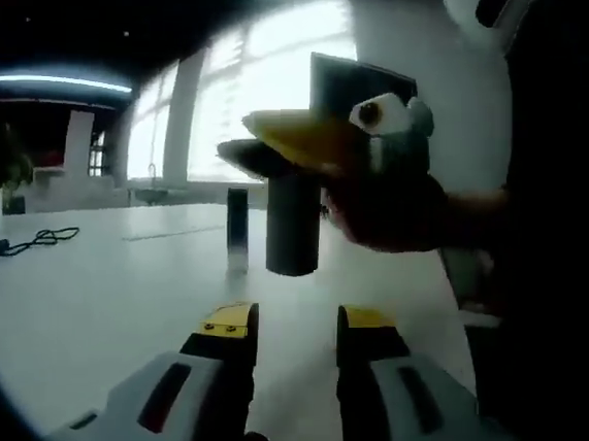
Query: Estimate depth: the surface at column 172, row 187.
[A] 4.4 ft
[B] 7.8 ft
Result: [B] 7.8 ft
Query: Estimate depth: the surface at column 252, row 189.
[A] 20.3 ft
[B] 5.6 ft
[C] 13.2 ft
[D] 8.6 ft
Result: [B] 5.6 ft
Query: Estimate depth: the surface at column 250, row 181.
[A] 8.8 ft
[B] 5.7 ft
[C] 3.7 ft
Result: [B] 5.7 ft
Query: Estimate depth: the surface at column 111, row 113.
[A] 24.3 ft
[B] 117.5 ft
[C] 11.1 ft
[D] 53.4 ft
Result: [C] 11.1 ft
